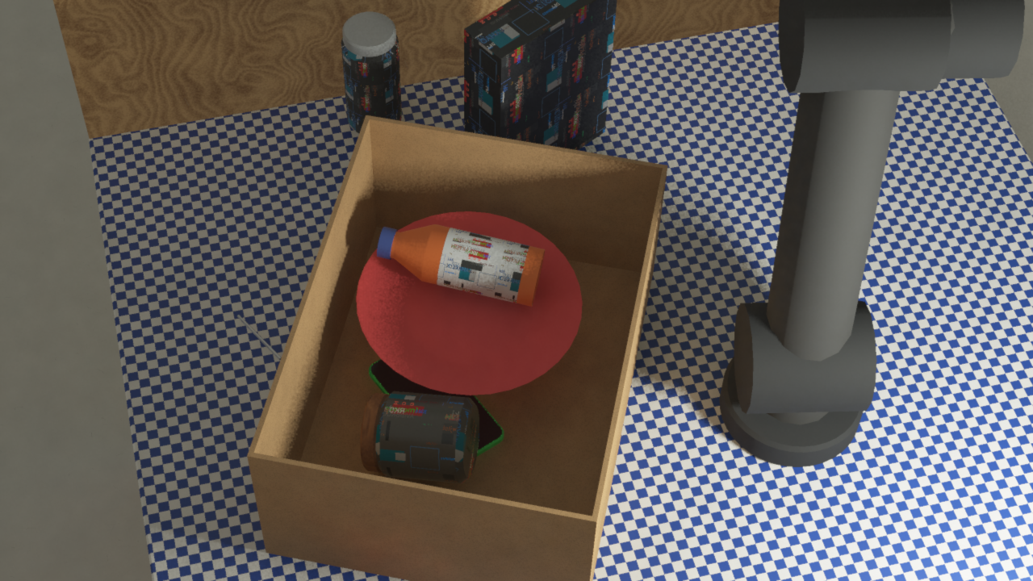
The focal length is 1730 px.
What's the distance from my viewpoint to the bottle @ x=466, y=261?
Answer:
1.64 m
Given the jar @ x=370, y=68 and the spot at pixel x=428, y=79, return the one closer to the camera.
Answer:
the jar @ x=370, y=68
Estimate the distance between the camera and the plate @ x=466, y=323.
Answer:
1.66 m
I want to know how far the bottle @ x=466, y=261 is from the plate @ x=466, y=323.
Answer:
0.06 m
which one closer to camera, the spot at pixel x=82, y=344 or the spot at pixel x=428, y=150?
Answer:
the spot at pixel x=428, y=150
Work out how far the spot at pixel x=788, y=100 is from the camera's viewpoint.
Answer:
1.95 m
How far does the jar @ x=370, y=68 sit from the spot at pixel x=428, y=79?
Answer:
0.34 m
